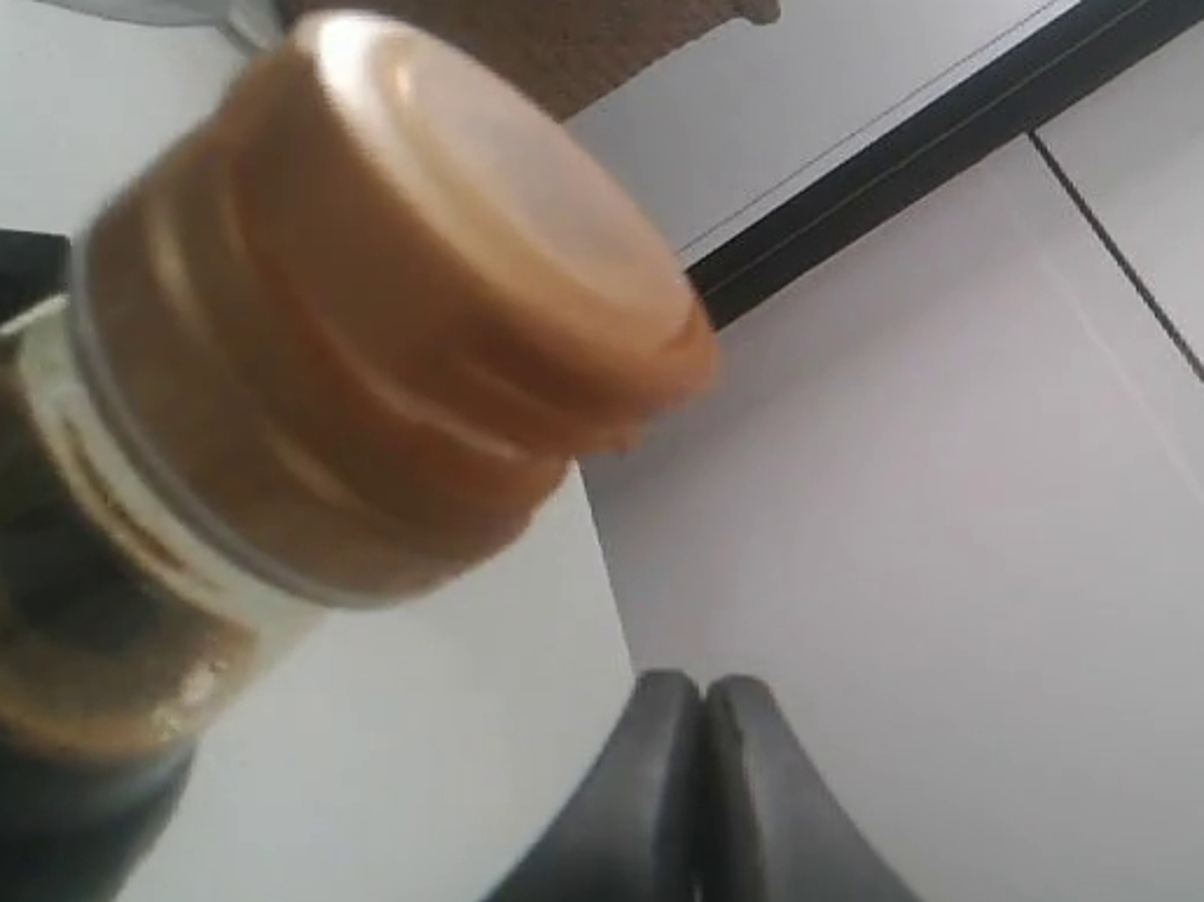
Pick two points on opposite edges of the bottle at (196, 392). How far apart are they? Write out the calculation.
Physical size ≈ 3.4 cm
Edges: (77, 245), (370, 607)
Apparent size = √((370 - 77)² + (607 - 245)²) = 466 px
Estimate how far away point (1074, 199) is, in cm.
114.3
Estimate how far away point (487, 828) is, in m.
0.450
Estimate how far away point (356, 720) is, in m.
0.418
